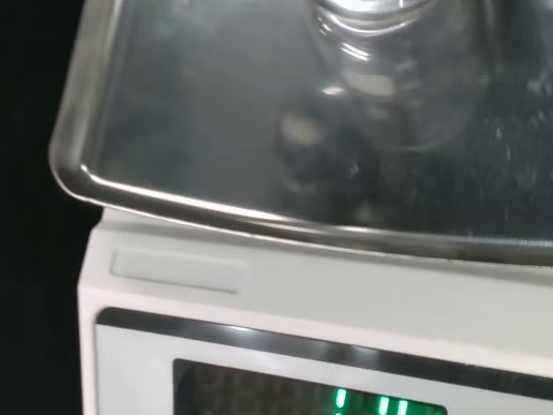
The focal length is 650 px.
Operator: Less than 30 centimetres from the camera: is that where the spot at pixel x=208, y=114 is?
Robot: Yep.
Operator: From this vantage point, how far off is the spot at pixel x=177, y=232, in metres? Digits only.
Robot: 0.188
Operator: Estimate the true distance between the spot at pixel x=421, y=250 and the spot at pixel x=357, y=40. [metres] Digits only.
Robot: 0.059
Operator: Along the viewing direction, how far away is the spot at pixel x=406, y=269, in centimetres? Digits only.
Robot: 17.1
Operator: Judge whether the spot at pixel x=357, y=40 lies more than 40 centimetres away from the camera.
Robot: Nope.
